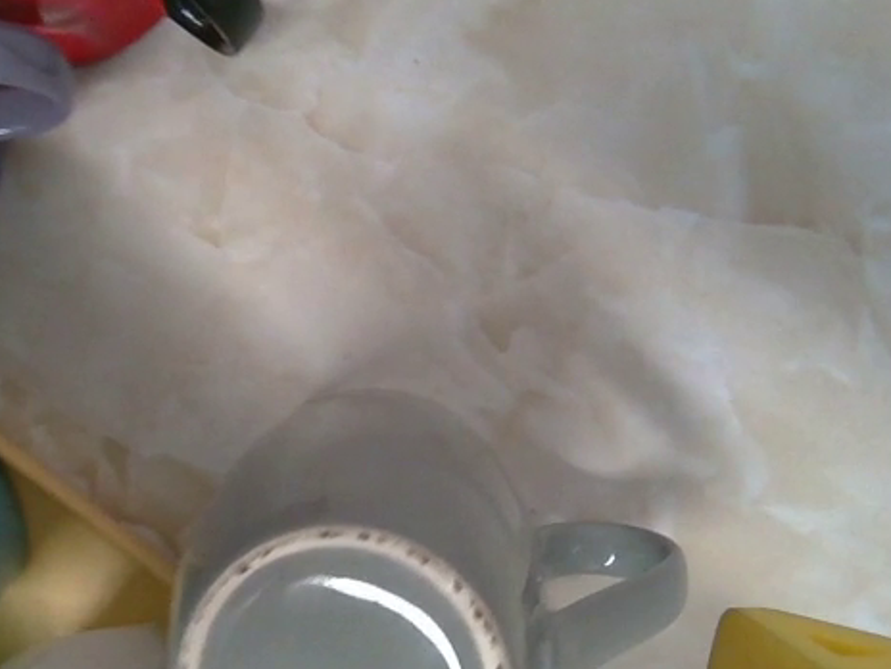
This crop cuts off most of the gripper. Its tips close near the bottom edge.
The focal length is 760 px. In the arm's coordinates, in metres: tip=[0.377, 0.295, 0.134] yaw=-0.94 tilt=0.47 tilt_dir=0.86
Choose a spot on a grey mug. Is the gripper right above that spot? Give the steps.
Grey mug: pixel (337, 662)
Spot straight below the gripper: (355, 597)
Gap right in the image ≈ -0.003 m
Gap up in the image ≈ -0.010 m
Image right, in the arm's axes = (cos(yaw), sin(yaw)) = (cos(-0.94), sin(-0.94)) = (0.590, -0.808)
Image up, in the arm's axes = (-sin(yaw), cos(yaw)) = (0.808, 0.590)
Move = gap right × image right + gap up × image up = -0.003 × (0.590, -0.808) + (-0.010) × (0.808, 0.590) = (-0.010, -0.003) m
Goal = tip + move = (0.377, 0.295) + (-0.010, -0.003) = (0.367, 0.292) m
Distance to move = √((-0.010)² + (-0.003)²) = 0.010 m
Lined up (within 0.02 m)? 0.010 < 0.02, so yes
